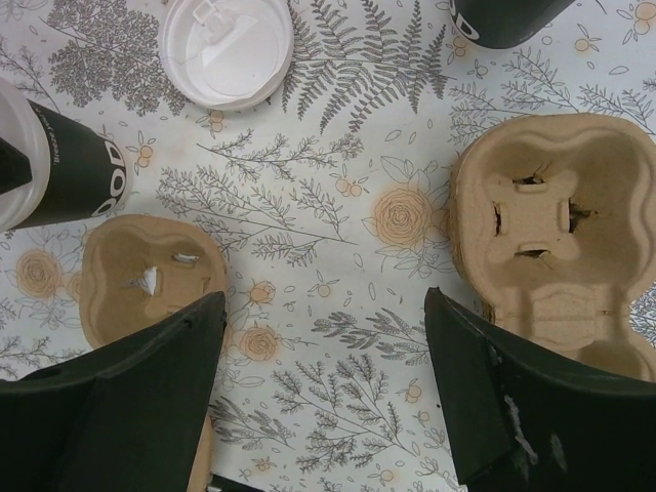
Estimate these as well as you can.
Query: If the gripper pulled the white lid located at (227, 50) sideways toward itself, which way would the white lid slide, left or right, from the camera's view?
Result: Right
Query: With pixel x growing to the right, is the brown pulp cup carrier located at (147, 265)'s x-coordinate smaller or larger than the gripper's in the camera image?
Result: Smaller
Query: Which side border of the image, right or left, has less space between it and the white lid?
Result: Left
Query: If objects in the photo were listed from top to bottom, which of the brown pulp cup carrier or the white lid would come earlier?
Result: The white lid
Query: With 12 o'clock as straight ahead, which is closer to the direction of the brown pulp cup carrier for a viewer at the camera looking where it looks: 3 o'clock or 9 o'clock?
Result: 9 o'clock
